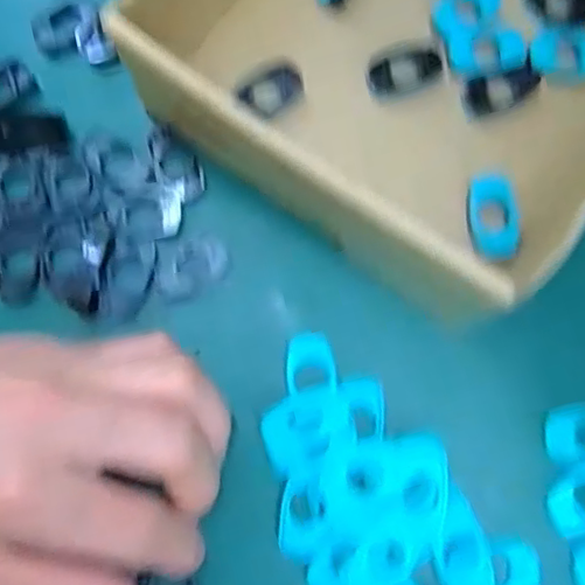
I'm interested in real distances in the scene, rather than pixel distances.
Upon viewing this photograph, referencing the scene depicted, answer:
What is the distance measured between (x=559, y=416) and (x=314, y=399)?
0.313ft

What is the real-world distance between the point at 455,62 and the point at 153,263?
15.5 cm

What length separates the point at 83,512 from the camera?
8.54 inches

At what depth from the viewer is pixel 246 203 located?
28.6cm

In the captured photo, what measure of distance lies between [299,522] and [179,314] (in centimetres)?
9.0

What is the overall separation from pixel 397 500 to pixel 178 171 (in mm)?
153

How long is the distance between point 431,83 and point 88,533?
21.6 cm

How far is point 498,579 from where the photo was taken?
0.862ft

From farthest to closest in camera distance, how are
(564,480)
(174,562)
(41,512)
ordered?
(564,480) → (174,562) → (41,512)

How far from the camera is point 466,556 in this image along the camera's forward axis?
10.28 inches

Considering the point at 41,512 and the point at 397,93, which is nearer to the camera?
the point at 41,512

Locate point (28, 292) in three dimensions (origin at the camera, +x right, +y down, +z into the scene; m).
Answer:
(-0.106, 0.000, 0.282)

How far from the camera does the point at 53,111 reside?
0.294 metres

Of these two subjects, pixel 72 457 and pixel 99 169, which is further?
pixel 99 169

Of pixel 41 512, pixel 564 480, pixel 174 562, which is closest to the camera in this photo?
pixel 41 512

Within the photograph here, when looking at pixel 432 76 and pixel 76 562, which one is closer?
pixel 76 562

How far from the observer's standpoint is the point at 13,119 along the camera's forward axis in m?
0.293

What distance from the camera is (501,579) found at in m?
0.263

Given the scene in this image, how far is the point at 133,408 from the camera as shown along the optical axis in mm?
230

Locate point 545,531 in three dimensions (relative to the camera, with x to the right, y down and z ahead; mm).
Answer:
(94, 88, 268)

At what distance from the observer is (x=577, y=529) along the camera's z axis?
267 millimetres

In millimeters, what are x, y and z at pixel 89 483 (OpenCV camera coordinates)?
(-62, 58, 222)

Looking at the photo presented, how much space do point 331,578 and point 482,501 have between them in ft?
0.210
